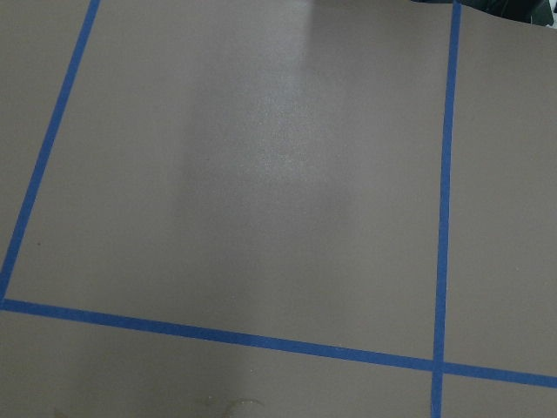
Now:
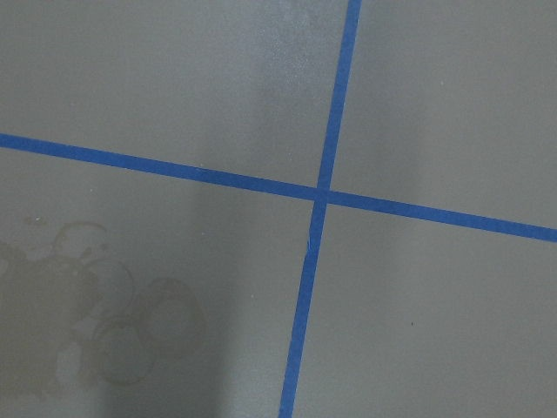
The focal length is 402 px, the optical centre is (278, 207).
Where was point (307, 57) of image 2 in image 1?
[414, 251]
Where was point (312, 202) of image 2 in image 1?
[430, 373]
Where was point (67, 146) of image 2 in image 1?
[230, 333]
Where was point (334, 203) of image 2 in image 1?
[449, 373]
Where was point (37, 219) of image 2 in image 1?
[206, 398]
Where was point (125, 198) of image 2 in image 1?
[279, 376]
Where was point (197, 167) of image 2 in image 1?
[336, 346]
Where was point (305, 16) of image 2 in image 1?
[409, 218]
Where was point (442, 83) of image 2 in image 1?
[518, 268]
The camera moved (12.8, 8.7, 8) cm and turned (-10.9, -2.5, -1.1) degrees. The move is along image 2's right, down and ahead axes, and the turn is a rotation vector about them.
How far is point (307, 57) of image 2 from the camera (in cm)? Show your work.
Match in image 1: (414, 251)
Lens distortion: small
Without the rotation = (414, 251) rotated by (10.9, 2.5, 1.1) degrees = (433, 177)
Shift in x = 433 − 307 = 126 px
Pixels from centre = 433 − 278 = 155 px
Depth = (focal length × move right − pixels from centre × move ahead) ÷ shift = (402 × 12.8 − 155 × 8) ÷ 126 = (5145.6 − 1240) ÷ 126 = 3905.6 ÷ 126 = 31.0 cm
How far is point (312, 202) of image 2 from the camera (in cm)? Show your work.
Match in image 1: (430, 373)
Lens distortion: small
Without the rotation = (430, 373) rotated by (10.9, 2.5, 1.1) degrees = (439, 294)
Shift in x = 439 − 312 = 127 px
Pixels from centre = 439 − 278 = 161 px
Depth = (focal length × move right − pixels from centre × move ahead) ÷ shift = (402 × 12.8 − 161 × 8) ÷ 127 = (5145.6 − 1288) ÷ 127 = 3857.6 ÷ 127 = 30.4 cm
